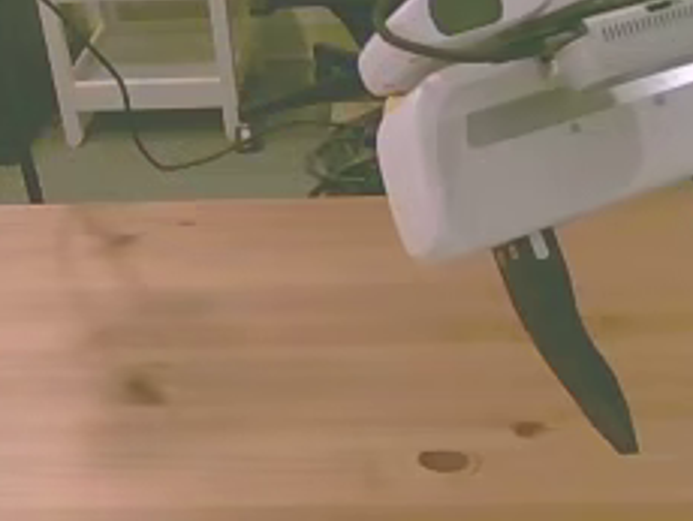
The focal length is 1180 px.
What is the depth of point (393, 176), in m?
0.49
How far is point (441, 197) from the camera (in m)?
0.47
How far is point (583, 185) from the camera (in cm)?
49.3
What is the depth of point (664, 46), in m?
0.52
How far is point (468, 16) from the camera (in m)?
0.47
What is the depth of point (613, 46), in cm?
51.0
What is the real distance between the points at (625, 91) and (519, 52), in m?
0.06
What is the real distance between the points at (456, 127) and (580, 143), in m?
0.06
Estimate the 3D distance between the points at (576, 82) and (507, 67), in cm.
3.6
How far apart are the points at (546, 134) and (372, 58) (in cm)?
8.0
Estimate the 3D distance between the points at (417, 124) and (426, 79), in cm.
1.9
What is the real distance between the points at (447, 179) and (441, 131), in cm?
2.0
